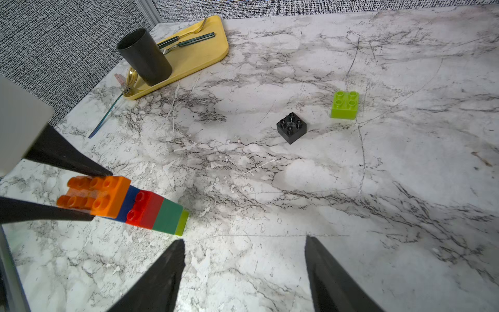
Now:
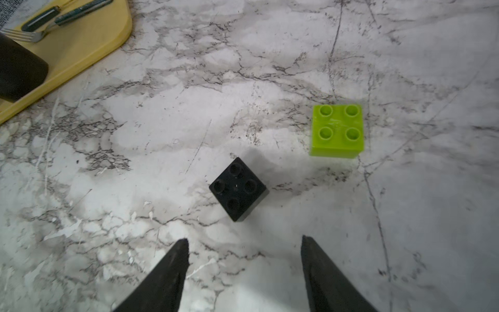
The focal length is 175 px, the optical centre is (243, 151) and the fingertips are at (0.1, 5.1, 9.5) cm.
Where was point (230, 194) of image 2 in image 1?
[288, 124]
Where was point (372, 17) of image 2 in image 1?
[373, 56]
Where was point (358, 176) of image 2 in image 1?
[355, 127]
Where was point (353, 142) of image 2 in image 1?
[352, 106]
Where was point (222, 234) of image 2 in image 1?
[279, 149]
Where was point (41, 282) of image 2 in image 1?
[173, 169]
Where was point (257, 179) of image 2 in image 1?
[302, 121]
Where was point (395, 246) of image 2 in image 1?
[369, 155]
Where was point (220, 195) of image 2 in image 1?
[282, 126]
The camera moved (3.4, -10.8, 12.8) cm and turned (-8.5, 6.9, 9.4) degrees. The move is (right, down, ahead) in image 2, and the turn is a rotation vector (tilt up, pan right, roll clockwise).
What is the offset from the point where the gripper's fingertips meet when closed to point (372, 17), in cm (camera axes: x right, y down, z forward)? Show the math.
Same point in image 1: (373, 56)
Lens distortion: small
Corrected for the turn = (373, 56) rotated by (8.5, -6.9, -9.4) degrees = (335, 9)
Parallax in x = 335 - 372 = -37 px
Pixels from centre = 335 - 243 = 92 px
Depth = (focal length * move right - pixels from centre * move ahead) / parallax = (175 * 3.4 - 92 * 12.8) / (-37) = (595 - 1177.6) / (-37) = -582.6 / (-37) = 15.7 cm
Right of the camera ~ 11.6 cm
Down from the camera ~ -11.2 cm
From the fingertips = (right, down, depth) - fingertips = (11.6, -11.2, 15.7) - (0.1, 5.1, 9.5) = (11.5, -16.3, 6.2) cm
Is that point where the fingertips would close? no
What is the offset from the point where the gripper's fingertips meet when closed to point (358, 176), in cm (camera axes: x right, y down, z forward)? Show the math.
Same point in image 1: (355, 127)
Lens distortion: small
Corrected for the turn = (355, 127) rotated by (8.5, -6.9, -9.4) degrees = (324, 86)
Parallax in y = 86 - 176 = -90 px
Pixels from centre = 86 - 151 = -65 px
Depth = (focal length * move down - pixels from centre * move ahead) / parallax = (175 * (-10.8) - (-65) * 12.8) / (-90) = (-1890 - (-832)) / (-90) = -1058 / (-90) = 11.8 cm
Right of the camera = (x - centre x) * depth / focal length = (358 - 243) * 11.8 / 175 = 7.8 cm
Down from the camera = (y - centre y) * depth / focal length = (176 - 151) * 11.8 / 175 = 1.7 cm
From the fingertips = (right, down, depth) - fingertips = (7.8, 1.7, 11.8) - (0.1, 5.1, 9.5) = (7.7, -3.4, 2.3) cm
Is that point where the fingertips would close? no
